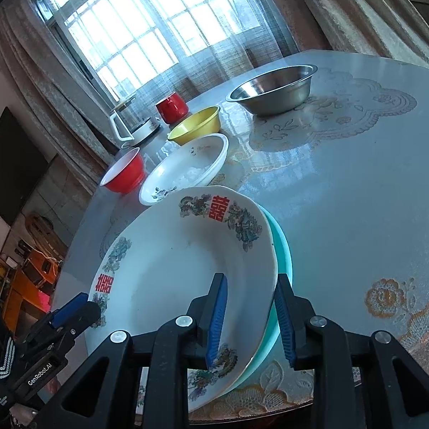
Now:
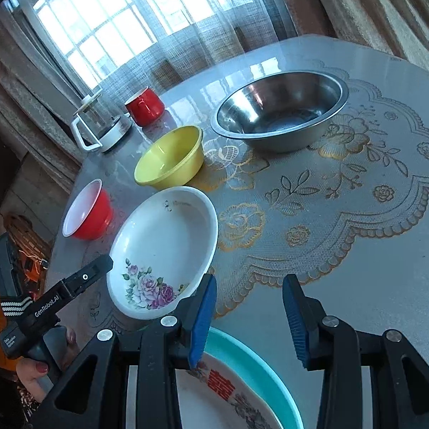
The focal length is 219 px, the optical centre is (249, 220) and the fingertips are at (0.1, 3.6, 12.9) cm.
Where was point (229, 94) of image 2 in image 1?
[239, 85]
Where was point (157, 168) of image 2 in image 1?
[184, 132]
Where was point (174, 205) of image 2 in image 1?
[199, 150]
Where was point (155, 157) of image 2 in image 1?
[183, 128]
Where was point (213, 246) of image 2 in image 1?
[223, 160]
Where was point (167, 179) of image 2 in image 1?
[193, 134]
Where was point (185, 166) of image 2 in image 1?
[207, 125]
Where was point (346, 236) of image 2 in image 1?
[315, 140]
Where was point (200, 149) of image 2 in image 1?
[218, 117]
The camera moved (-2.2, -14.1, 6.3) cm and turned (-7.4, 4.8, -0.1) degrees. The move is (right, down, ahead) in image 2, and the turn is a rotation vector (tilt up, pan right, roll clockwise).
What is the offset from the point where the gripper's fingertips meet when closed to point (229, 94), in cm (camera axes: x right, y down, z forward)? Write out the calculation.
Same point in image 1: (239, 85)
Lens distortion: too large to triangulate
Depth by eye ~ 28.0 cm
Right of the camera ~ -2.9 cm
Down from the camera ~ -18.3 cm
From the fingertips = (right, down, depth) - fingertips = (-2.9, -18.3, 28.0) - (0.1, 3.6, 12.9) = (-3.0, -21.9, 15.1) cm
If I closed now, would that point be between the fingertips? no
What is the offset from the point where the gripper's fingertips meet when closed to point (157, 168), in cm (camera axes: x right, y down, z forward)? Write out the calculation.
Same point in image 1: (184, 132)
Lens distortion: too large to triangulate
Depth by eye ~ 31.4 cm
Right of the camera ~ -14.3 cm
Down from the camera ~ -8.1 cm
From the fingertips = (right, down, depth) - fingertips = (-14.3, -8.1, 31.4) - (0.1, 3.6, 12.9) = (-14.4, -11.7, 18.5) cm
If I closed now, would that point be between the fingertips? no
